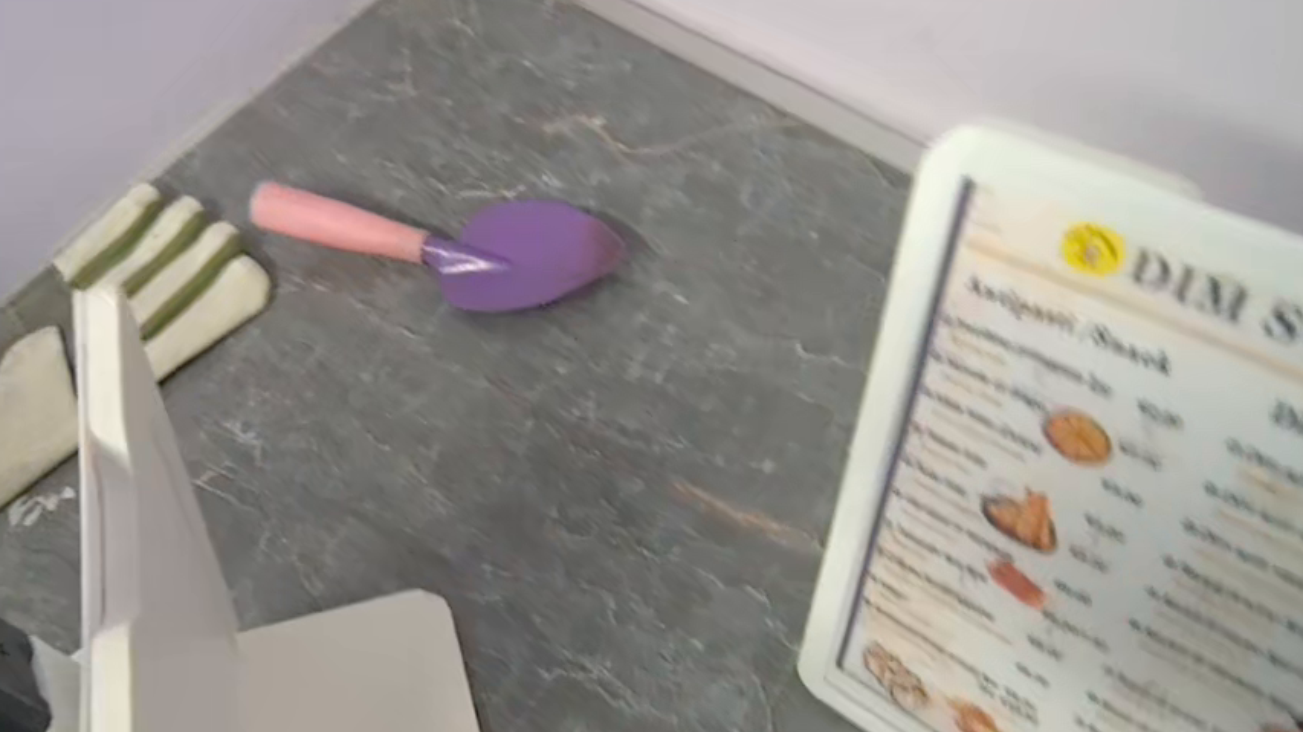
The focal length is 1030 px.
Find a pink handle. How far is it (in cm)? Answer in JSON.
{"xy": [284, 207], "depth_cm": 56.0}
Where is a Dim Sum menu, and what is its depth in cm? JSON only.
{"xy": [1242, 544], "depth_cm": 24.3}
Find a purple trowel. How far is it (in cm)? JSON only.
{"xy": [529, 252], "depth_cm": 53.6}
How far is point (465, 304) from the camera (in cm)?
52.8
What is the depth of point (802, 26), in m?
0.532
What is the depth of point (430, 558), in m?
0.464
